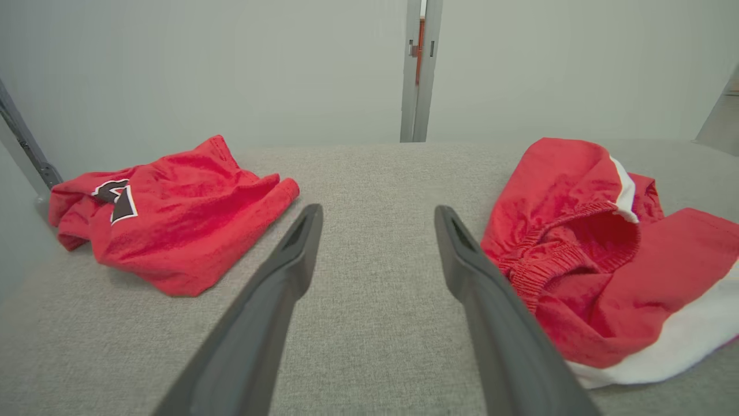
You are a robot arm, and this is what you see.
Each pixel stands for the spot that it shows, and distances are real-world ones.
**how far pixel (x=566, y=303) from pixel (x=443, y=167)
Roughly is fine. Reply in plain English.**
Taking depth into account, pixel (x=566, y=303) and pixel (x=443, y=167) are 9 inches apart.

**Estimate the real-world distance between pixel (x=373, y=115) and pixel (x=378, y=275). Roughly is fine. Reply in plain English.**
A straight line from pixel (x=373, y=115) to pixel (x=378, y=275) would be 23 inches long.

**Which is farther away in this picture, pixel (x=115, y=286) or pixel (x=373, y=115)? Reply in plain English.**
Given pixel (x=115, y=286) and pixel (x=373, y=115), the farther one from the lens is pixel (x=373, y=115).

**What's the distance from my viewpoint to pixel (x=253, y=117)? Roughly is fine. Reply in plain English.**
The estimated depth of pixel (x=253, y=117) from the camera is 28 inches.

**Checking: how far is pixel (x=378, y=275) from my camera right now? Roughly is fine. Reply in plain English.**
Pixel (x=378, y=275) sits 9 inches from the camera.

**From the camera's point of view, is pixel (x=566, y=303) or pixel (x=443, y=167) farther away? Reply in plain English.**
Of pixel (x=443, y=167) and pixel (x=566, y=303), the more distant from the viewpoint is pixel (x=443, y=167).

